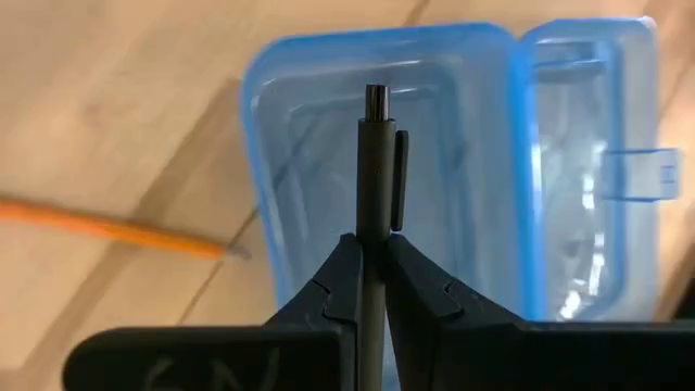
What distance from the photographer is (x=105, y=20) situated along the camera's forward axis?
14.3 centimetres

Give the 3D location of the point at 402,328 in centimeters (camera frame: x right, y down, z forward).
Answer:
(1.3, 3.1, 8.1)

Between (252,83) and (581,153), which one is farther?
(581,153)

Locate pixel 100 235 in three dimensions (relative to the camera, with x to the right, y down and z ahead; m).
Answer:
(-0.105, 0.018, 0.151)

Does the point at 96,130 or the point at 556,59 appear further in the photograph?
the point at 556,59

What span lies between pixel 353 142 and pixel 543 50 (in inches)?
5.72

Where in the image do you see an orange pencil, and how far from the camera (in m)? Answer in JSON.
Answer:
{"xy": [109, 230], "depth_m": 0.152}

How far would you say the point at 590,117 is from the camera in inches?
9.80

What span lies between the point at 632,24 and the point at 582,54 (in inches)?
1.75

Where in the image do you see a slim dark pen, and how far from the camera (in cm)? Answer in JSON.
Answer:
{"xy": [374, 186], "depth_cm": 9.4}

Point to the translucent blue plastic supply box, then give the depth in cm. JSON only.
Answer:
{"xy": [294, 163], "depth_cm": 17.6}

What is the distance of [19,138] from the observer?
137mm

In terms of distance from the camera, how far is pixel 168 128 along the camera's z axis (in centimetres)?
15.6

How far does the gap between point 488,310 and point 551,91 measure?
0.220 metres

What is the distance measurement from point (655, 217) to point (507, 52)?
19.4 cm

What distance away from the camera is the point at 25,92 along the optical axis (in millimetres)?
136

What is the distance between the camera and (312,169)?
18.0 cm

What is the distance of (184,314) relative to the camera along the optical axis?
0.548ft

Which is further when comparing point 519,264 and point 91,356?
point 519,264

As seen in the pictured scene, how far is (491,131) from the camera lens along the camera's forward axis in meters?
0.216
